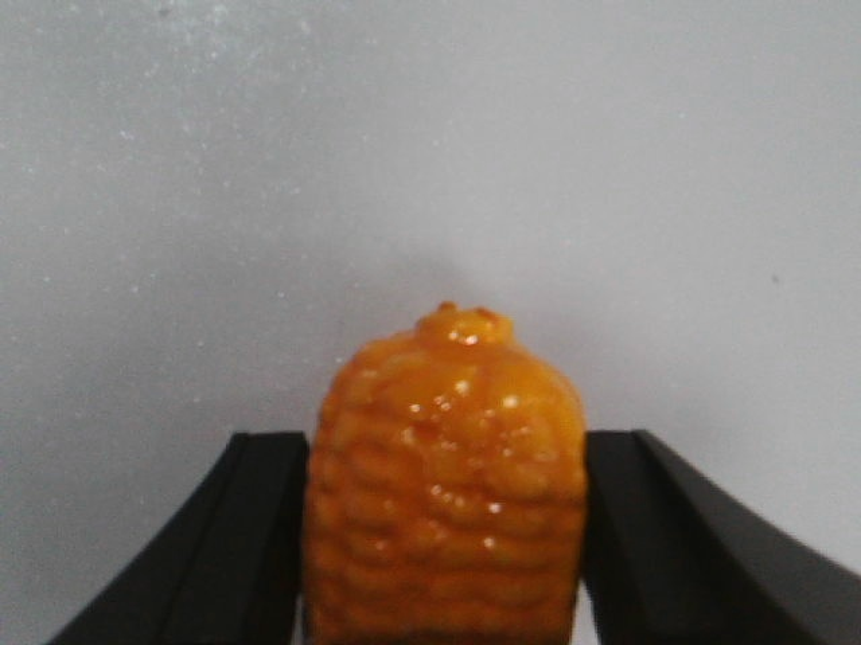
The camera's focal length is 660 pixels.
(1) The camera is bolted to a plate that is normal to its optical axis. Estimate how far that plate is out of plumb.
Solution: approximately 85°
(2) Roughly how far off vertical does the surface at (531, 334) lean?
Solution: approximately 90°
